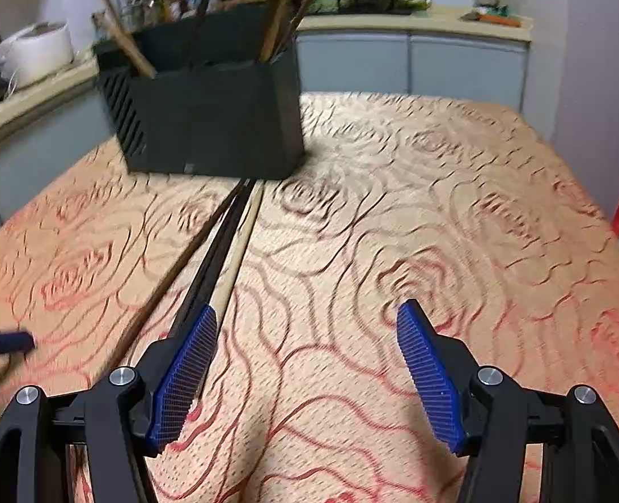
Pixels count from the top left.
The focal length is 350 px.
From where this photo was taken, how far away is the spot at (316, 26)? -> Measured from the camera, the spot at (316, 26) is 93.5 cm away.
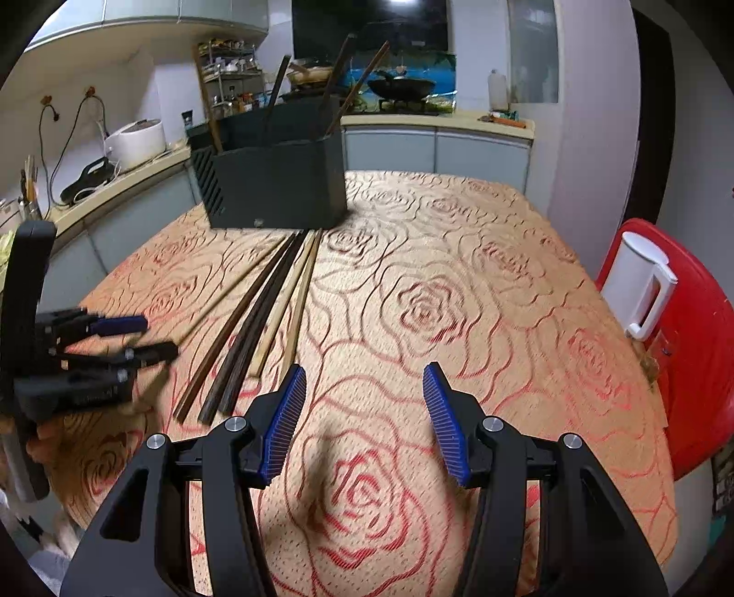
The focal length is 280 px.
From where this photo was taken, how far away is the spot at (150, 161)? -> Measured from the camera, the spot at (150, 161) is 83.0 cm away.
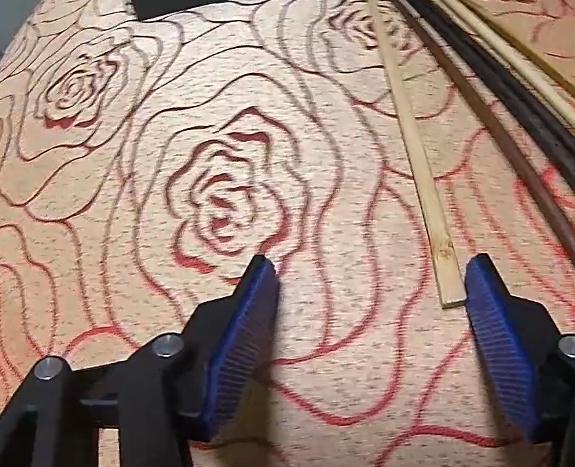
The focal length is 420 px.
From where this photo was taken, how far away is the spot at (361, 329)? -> Measured from the camera, the spot at (361, 329) is 12.3 cm away.
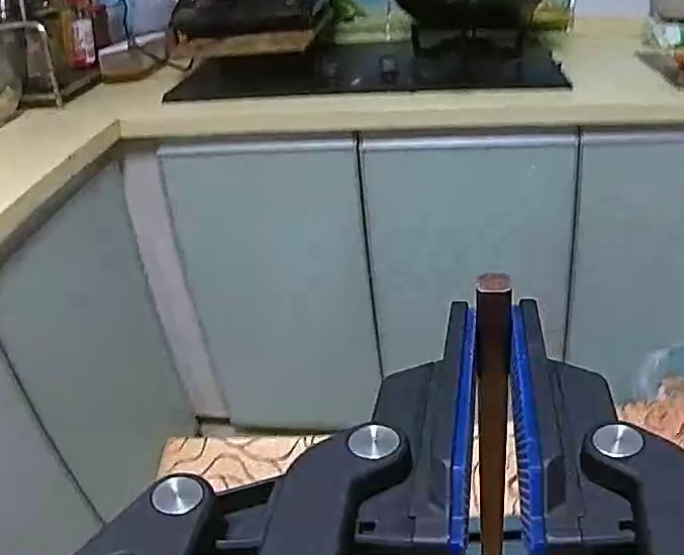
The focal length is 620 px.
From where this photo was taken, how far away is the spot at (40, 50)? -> Measured from the camera, the spot at (40, 50) is 108.8 cm away.
